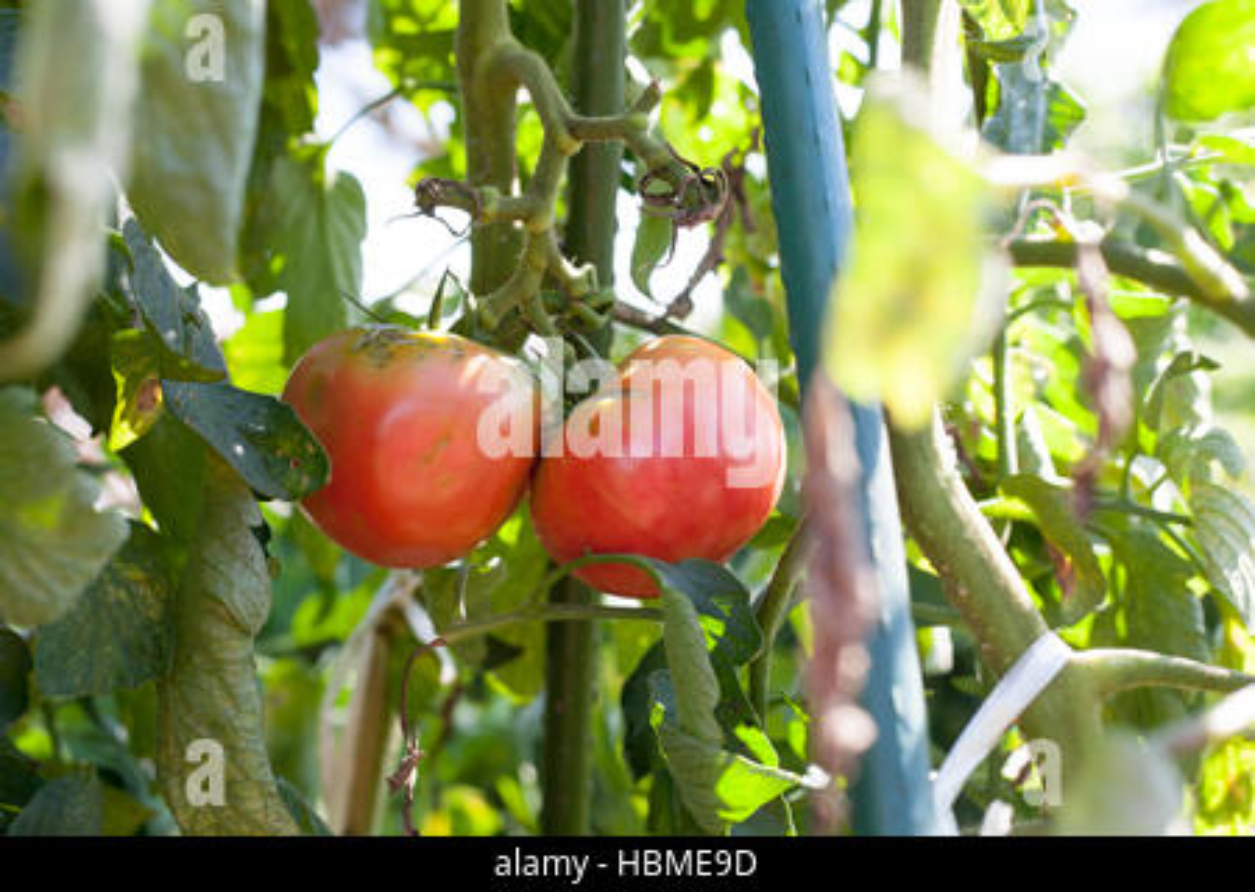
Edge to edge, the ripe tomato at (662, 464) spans 8 centimetres.
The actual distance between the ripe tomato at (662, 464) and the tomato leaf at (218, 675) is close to 15 centimetres.
